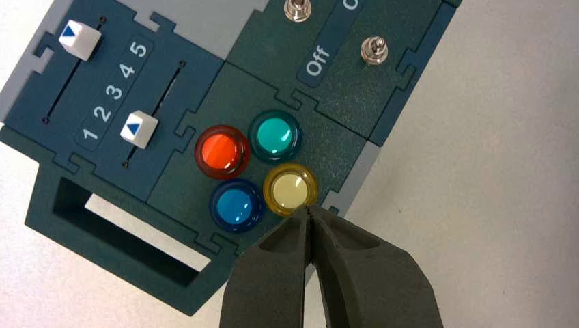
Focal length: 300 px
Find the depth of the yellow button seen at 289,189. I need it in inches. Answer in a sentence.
The depth of the yellow button seen at 289,189 is 6.8 inches.
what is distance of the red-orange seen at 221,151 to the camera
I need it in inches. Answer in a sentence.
Seen from the camera, the red-orange seen at 221,151 lies at a depth of 6.8 inches.
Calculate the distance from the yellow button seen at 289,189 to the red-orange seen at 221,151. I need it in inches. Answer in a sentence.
The vector from the yellow button seen at 289,189 to the red-orange seen at 221,151 has a length of 1.8 inches.
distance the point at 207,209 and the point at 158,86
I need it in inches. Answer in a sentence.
Measured point to point, the point at 207,209 and the point at 158,86 are 3.2 inches apart.
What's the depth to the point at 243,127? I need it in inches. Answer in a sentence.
The camera is separated from the point at 243,127 by 7.1 inches.
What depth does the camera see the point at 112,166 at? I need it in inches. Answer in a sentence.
The point at 112,166 appears at a camera distance of 7.1 inches.
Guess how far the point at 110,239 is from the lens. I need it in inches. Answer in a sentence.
As far as I can tell, the point at 110,239 is 7.3 inches from the camera.
